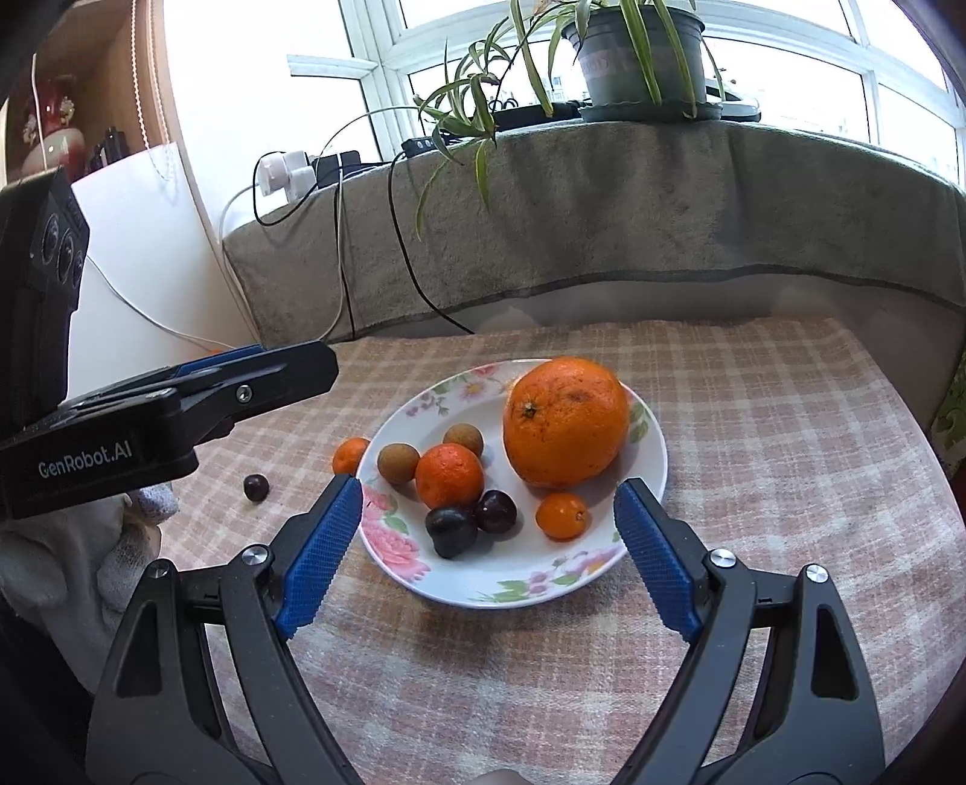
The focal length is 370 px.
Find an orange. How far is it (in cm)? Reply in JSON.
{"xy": [568, 412], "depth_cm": 17.3}
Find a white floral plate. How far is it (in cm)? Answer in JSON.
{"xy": [521, 568], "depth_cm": 16.0}
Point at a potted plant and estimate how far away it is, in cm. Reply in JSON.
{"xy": [642, 83], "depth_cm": 22.1}
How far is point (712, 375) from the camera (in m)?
0.26
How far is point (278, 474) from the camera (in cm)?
27.8
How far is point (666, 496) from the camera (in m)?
0.19
